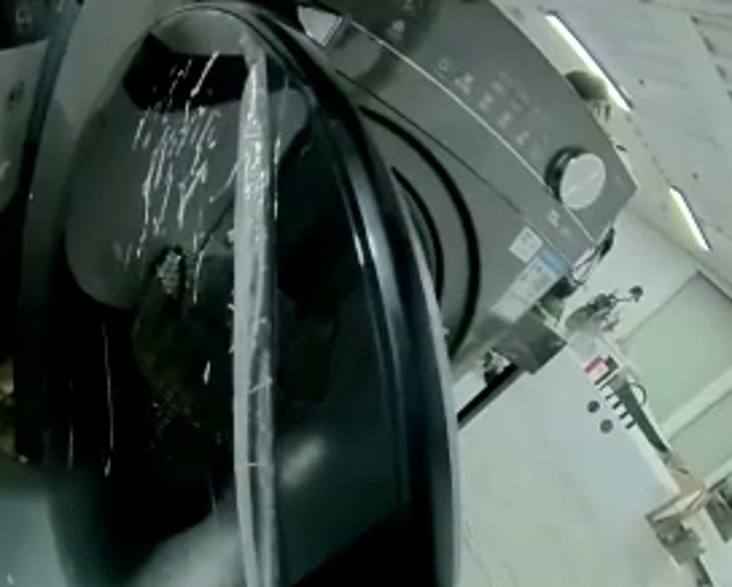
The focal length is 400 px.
Camera-to-spot at pixel (33, 545) range? Answer in a sentence.
Answer:
The camera is separated from the spot at pixel (33, 545) by 0.43 meters.
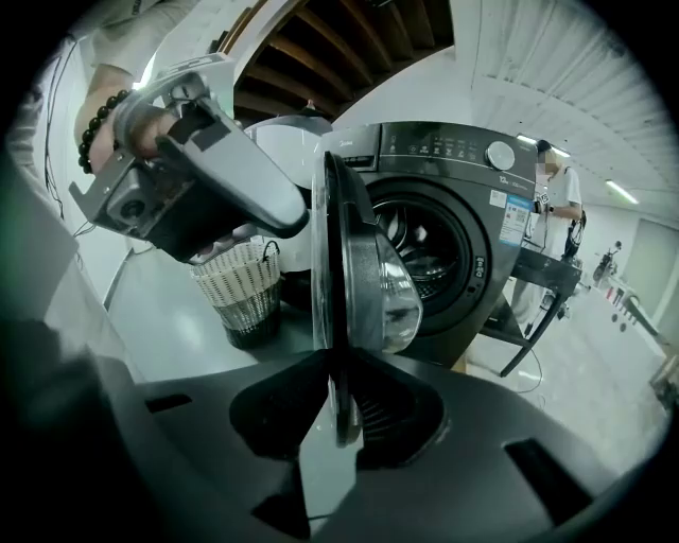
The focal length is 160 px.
Camera-to-dark grey front-loading washing machine at (451, 229) range? Answer in a sentence.
Answer:
The camera is separated from the dark grey front-loading washing machine at (451, 229) by 0.35 meters.
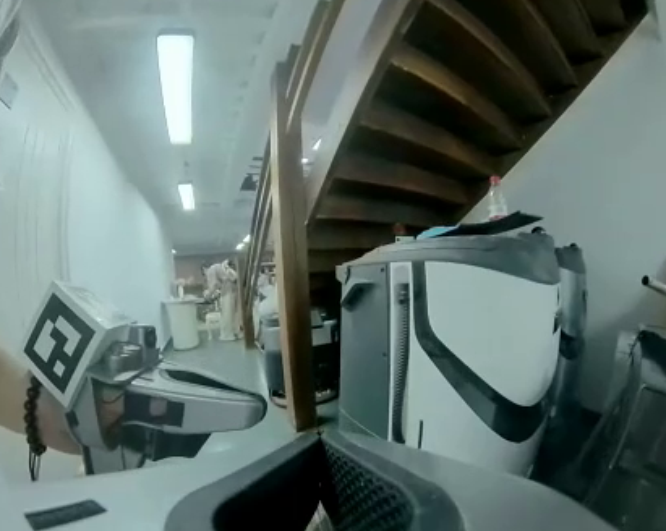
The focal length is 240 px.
Camera-to-spot at pixel (498, 232) range? Answer in a sentence.
Answer:
The camera is separated from the spot at pixel (498, 232) by 0.59 meters.
